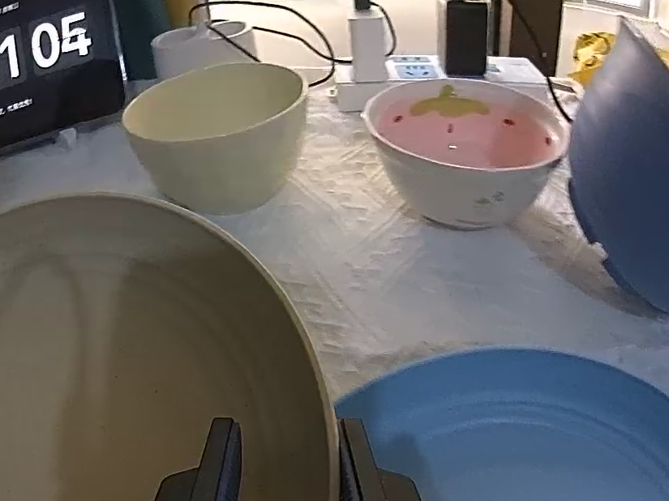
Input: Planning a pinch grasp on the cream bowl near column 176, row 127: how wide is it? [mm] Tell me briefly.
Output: That'd be about 99 millimeters.
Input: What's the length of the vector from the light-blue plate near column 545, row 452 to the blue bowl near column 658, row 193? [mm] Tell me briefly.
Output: Approximately 110 millimeters.
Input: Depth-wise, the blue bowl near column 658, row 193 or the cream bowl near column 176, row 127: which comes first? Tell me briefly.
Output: The blue bowl is closer.
